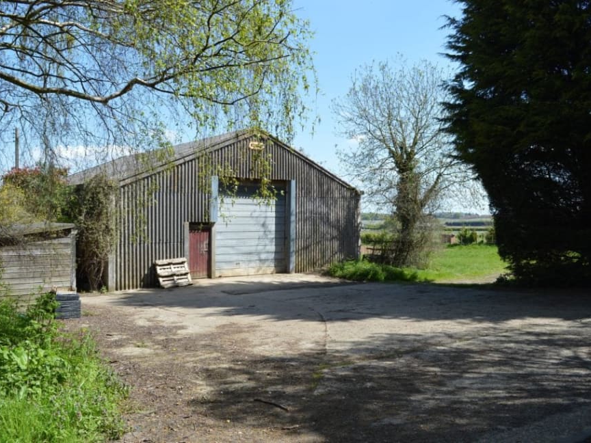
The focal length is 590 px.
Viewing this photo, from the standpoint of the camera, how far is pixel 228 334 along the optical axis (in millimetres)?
9811

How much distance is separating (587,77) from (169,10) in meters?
10.0

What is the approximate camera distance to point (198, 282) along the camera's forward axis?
58.4 ft

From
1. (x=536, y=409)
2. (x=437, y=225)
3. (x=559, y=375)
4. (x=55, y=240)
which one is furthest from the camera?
(x=437, y=225)

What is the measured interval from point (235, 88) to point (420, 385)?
13.8 feet

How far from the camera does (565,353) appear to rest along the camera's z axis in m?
8.01

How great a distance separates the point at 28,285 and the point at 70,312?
83.9 inches

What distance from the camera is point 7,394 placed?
5399 millimetres

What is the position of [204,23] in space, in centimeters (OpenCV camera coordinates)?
(-115, -251, 740)

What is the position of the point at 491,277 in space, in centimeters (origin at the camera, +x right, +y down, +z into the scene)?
(725, 207, 2191)

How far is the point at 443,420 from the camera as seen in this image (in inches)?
211

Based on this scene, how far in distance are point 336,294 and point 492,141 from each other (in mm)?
5455

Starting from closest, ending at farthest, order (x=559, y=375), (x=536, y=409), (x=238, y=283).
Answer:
(x=536, y=409) → (x=559, y=375) → (x=238, y=283)

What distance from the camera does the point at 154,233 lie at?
56.3ft

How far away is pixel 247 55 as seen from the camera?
7.47 meters

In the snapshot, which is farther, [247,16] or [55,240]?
[55,240]

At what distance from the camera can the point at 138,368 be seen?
24.3 ft

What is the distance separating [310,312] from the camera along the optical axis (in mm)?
12332

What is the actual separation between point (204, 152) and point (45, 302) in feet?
9.87

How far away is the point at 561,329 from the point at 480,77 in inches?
310

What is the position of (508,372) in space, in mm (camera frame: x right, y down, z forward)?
(2518, 1784, 6999)

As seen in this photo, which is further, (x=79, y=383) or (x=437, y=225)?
(x=437, y=225)
